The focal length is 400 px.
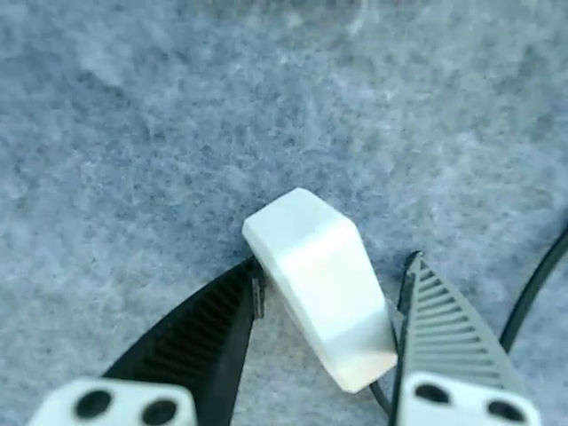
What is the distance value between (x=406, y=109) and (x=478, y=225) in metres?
0.04

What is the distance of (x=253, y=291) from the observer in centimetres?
11.6

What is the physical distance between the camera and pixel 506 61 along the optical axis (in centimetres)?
10.5

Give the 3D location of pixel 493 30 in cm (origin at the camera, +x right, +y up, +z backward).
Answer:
(5.3, 4.7, -10.3)

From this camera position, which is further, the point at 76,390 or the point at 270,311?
the point at 270,311

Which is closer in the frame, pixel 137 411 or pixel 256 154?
pixel 137 411

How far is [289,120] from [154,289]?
64 mm

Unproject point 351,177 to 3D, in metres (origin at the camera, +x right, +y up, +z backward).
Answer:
(0.019, 0.010, -0.113)

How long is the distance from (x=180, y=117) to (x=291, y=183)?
0.112 feet

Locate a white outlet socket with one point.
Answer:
(319,284)

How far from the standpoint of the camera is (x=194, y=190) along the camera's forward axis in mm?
111

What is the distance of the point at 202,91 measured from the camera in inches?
4.03

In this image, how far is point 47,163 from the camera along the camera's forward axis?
0.11 m

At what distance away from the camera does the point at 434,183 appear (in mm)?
115

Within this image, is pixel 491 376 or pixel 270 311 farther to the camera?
pixel 270 311

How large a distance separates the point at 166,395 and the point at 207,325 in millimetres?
25

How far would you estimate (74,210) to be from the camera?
110 millimetres

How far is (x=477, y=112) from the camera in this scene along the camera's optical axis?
0.11 meters
